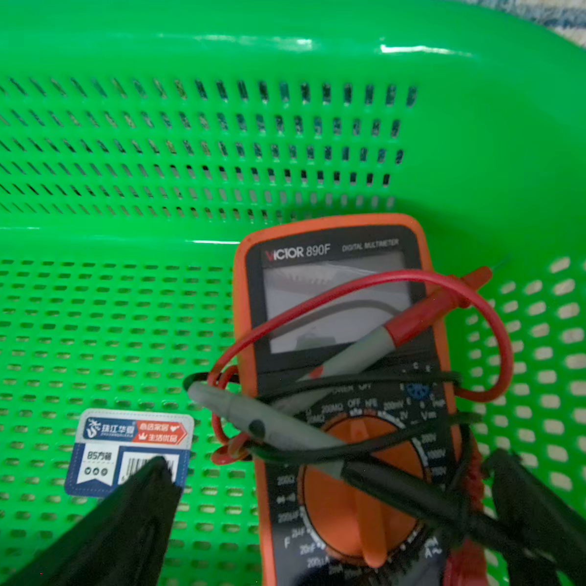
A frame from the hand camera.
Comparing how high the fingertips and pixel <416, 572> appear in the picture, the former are higher.
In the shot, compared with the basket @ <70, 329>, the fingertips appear lower.
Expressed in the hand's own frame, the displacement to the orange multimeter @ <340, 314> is 0 centimeters to the right, 2 centimeters up and 5 centimeters forward.
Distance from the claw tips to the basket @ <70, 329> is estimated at 16 centimeters.
